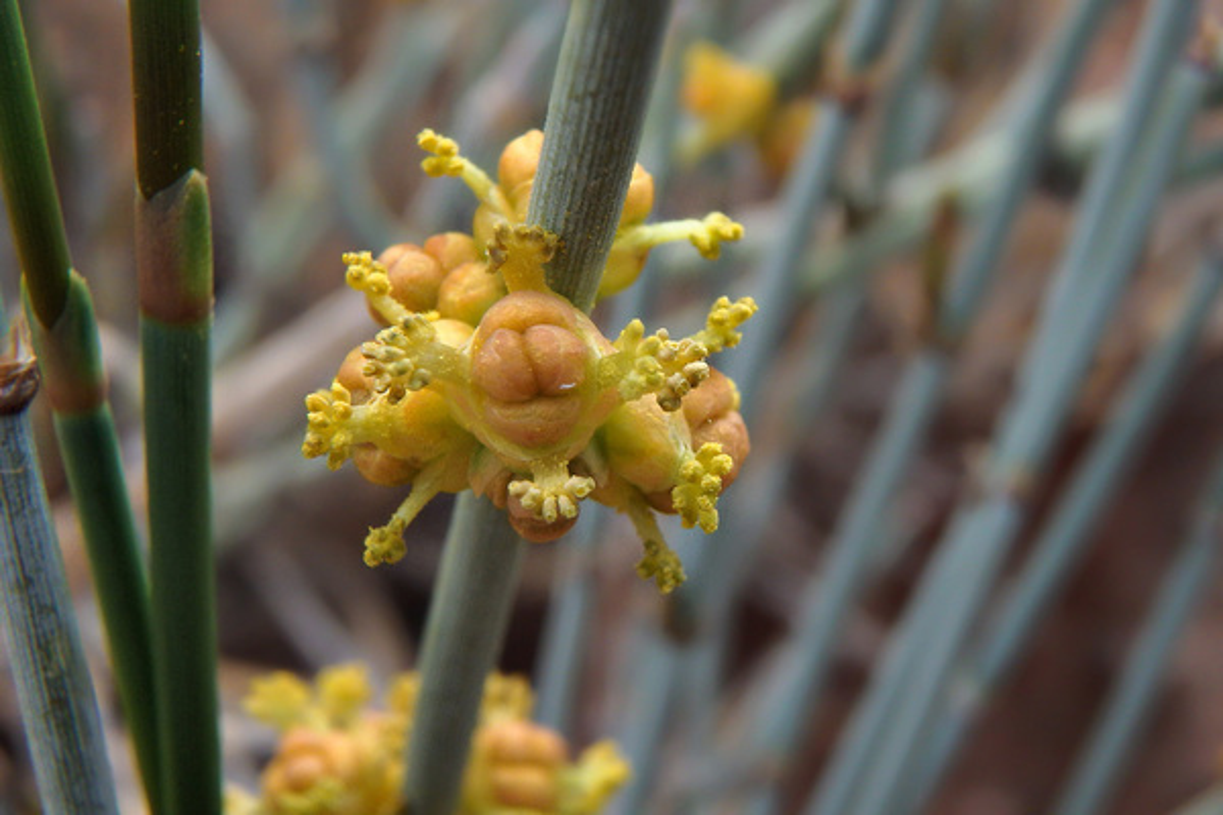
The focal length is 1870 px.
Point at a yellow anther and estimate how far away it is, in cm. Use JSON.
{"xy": [671, 355], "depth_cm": 6.3}
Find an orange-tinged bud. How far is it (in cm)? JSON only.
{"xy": [530, 371], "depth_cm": 6.2}
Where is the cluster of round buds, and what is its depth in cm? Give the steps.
Position in the image: (526, 392)
Edge pixels: (363, 343), (738, 461)
Apparent span = sqrt((738 - 363)^2 + (461 - 343)^2) = 393 px
True span: about 1.3 cm
Depth = focal length * true span / apparent span = 1870 * 1.3 / 393 = 6.2 cm
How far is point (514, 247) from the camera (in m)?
0.06
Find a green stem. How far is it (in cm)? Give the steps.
Position in the image: (104, 512)
Edge pixels: (72, 276), (157, 797)
Apparent span = sqrt((157 - 72)^2 + (797 - 276)^2) = 528 px
True span: about 2.1 cm
Depth = focal length * true span / apparent span = 1870 * 2.1 / 528 = 7.4 cm
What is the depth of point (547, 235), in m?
0.06
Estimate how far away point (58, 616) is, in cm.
7.0
